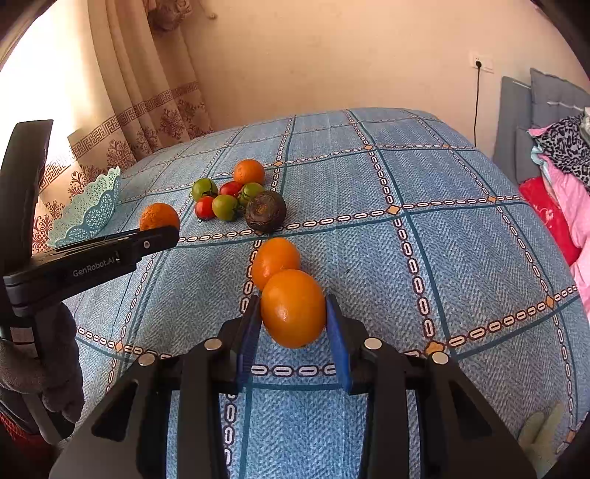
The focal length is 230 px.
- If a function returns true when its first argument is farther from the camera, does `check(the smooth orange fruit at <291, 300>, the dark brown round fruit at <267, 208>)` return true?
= no
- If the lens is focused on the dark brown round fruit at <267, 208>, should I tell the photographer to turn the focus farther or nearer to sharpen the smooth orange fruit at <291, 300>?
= nearer
